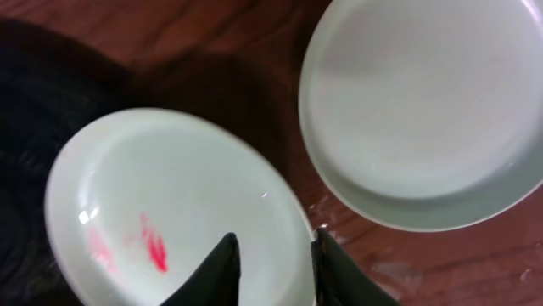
### Estimate the camera's range to the spot at (130, 94).
The depth is 190 mm.

### Range to the smeared mint plate near (170, 212)?
Somewhere near 199 mm.

### How far back from the lens is the spot at (220, 192)?
Roughly 190 mm from the viewpoint.

### Please compute the straight-line distance between the spot at (333, 177) and the smeared mint plate near (170, 212).
Looks like 121 mm.

### So how far away from us is the spot at (81, 34) in this picture?
Close to 182 mm.

### From the viewpoint of this shot, is the spot at (90, 214) under 80 mm away?
No

